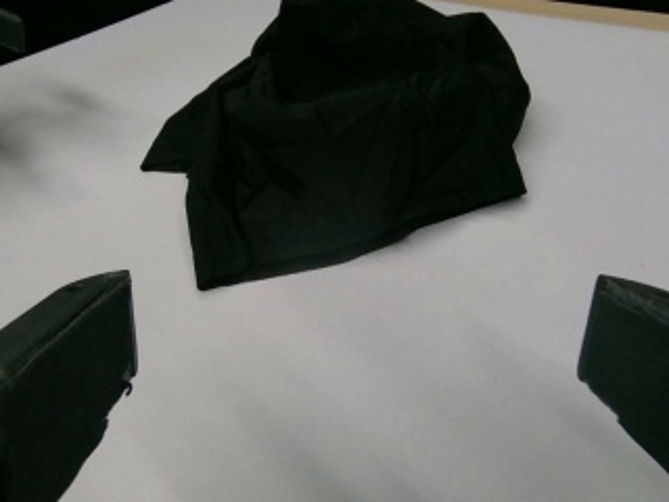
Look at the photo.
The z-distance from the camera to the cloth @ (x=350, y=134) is 22 centimetres.
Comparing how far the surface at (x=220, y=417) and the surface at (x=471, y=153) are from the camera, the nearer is the surface at (x=220, y=417).
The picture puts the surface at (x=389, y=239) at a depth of 22 centimetres.
